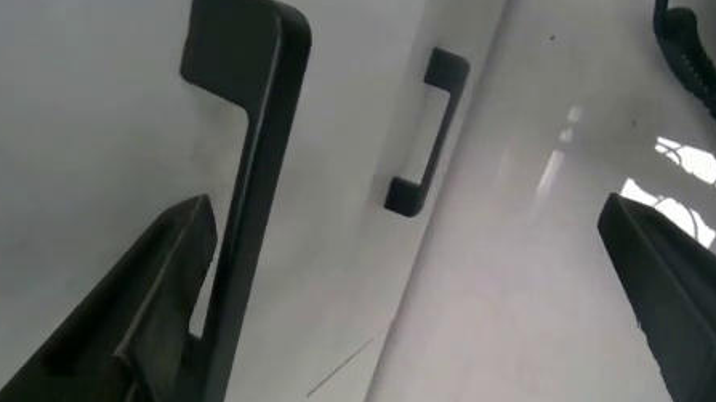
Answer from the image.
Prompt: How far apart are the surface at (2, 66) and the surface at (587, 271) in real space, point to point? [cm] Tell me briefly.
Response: Straight-line distance, the surface at (2, 66) to the surface at (587, 271): 48.8 cm.

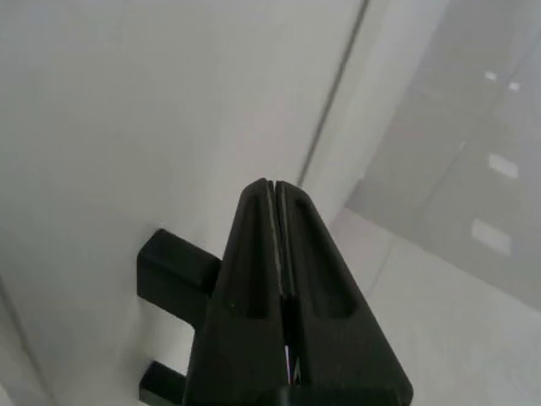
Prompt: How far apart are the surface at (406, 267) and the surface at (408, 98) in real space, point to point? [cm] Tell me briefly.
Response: Straight-line distance, the surface at (406, 267) to the surface at (408, 98): 44.3 cm.

